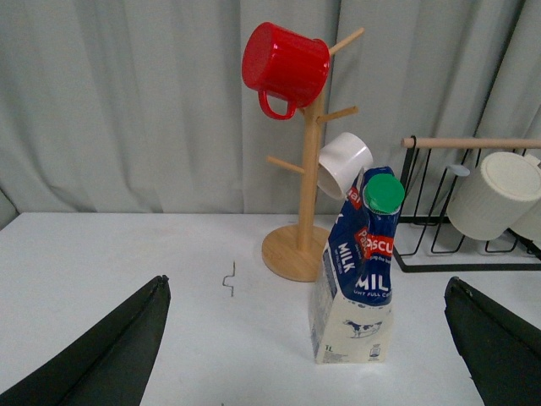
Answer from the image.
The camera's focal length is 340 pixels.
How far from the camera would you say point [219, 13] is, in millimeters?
Point [219, 13] sits about 414 millimeters away.
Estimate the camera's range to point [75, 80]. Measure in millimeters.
Somewhere near 448 millimeters.
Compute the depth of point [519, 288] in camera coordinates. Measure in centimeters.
Point [519, 288] sits about 46.5 centimeters away.
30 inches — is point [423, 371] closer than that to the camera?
yes
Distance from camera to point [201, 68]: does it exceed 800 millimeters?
no
